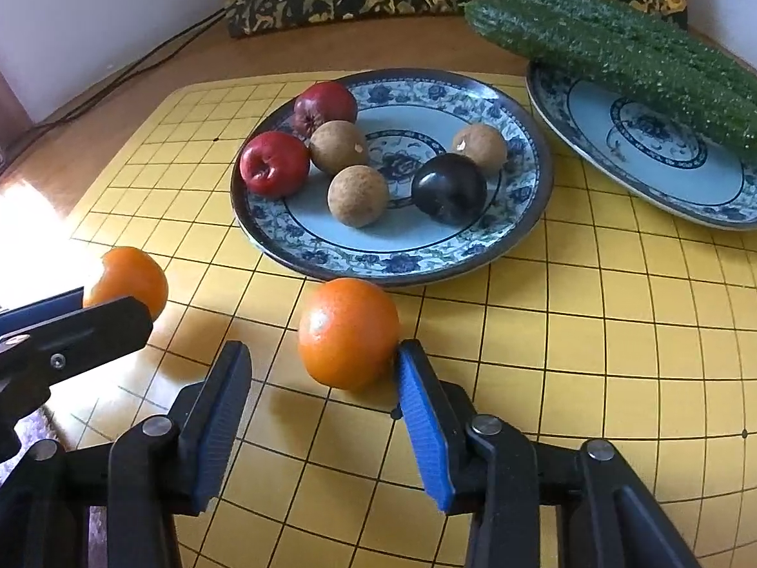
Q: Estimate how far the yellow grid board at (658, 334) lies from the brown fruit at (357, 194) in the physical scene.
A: 13.1 centimeters
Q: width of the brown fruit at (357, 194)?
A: 2.3 centimeters
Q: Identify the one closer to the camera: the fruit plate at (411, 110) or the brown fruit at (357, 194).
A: The brown fruit
